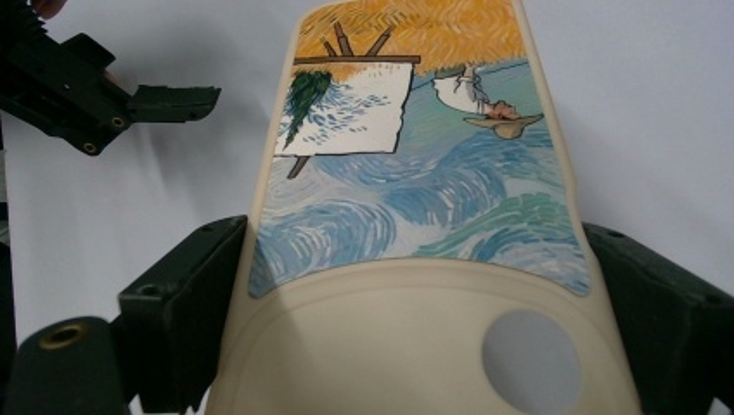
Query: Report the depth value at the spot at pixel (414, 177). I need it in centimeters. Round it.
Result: approximately 8 centimeters
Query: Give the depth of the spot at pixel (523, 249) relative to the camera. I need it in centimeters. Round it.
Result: approximately 7 centimeters
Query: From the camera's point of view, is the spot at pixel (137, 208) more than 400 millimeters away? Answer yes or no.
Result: no
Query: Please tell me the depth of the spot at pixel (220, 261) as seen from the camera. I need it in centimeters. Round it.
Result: approximately 7 centimeters
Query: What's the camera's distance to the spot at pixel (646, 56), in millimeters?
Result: approximately 191 millimeters
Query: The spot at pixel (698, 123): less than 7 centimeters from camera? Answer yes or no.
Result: no
